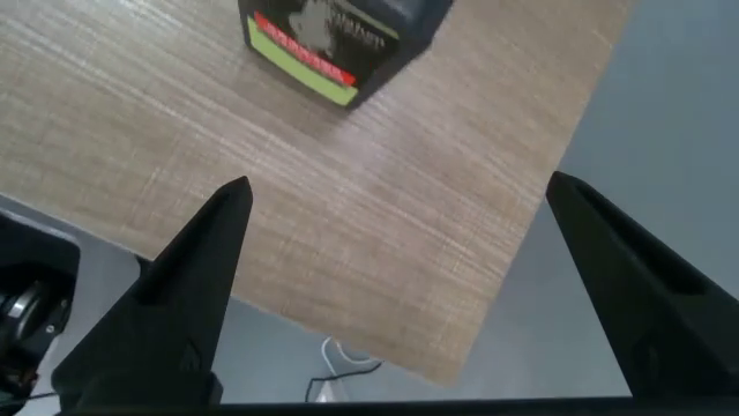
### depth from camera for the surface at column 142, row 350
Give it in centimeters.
6.7 centimeters

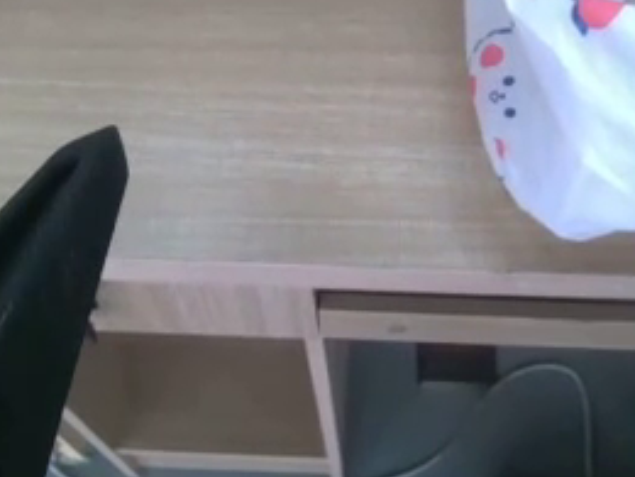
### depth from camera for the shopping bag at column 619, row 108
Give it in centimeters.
35.6 centimeters

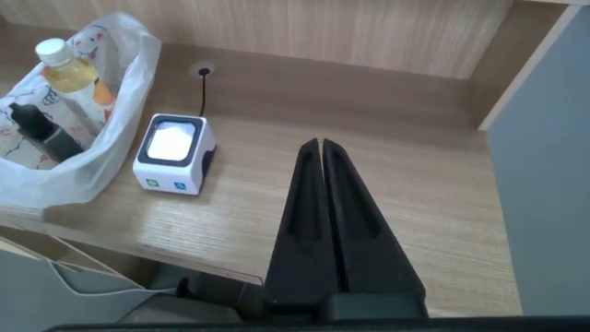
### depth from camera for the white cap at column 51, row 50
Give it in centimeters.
40.9 centimeters

